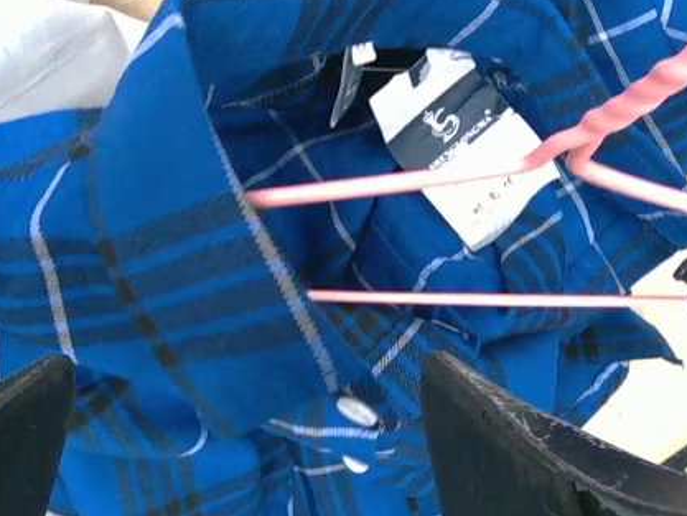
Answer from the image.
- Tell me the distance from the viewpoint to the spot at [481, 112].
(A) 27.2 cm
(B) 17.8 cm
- (A)
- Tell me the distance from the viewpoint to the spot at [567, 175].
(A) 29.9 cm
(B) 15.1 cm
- (A)
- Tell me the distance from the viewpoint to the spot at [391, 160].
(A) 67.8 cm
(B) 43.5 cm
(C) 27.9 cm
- (C)
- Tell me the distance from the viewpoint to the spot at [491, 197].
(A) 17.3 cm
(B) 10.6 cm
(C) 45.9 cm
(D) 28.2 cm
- (D)
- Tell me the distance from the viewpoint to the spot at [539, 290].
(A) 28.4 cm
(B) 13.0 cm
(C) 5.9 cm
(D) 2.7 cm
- (A)
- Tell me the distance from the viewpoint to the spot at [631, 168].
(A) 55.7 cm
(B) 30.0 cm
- (B)
